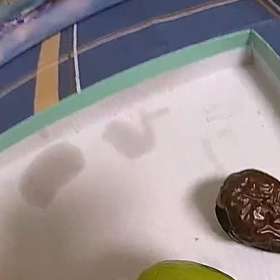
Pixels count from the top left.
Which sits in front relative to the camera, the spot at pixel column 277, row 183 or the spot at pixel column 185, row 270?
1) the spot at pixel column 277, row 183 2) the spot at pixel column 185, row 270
2) the spot at pixel column 185, row 270

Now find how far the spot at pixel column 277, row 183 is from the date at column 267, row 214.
1.7 cm

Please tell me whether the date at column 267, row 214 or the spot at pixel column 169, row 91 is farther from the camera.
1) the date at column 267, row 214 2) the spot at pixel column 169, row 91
2) the spot at pixel column 169, row 91

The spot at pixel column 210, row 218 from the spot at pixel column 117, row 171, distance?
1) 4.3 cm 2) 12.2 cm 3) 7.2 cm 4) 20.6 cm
3) 7.2 cm

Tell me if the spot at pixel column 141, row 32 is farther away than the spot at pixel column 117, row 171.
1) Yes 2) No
1) Yes

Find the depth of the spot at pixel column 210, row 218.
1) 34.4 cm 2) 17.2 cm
2) 17.2 cm

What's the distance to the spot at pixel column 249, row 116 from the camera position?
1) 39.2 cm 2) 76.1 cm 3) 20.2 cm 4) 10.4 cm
3) 20.2 cm

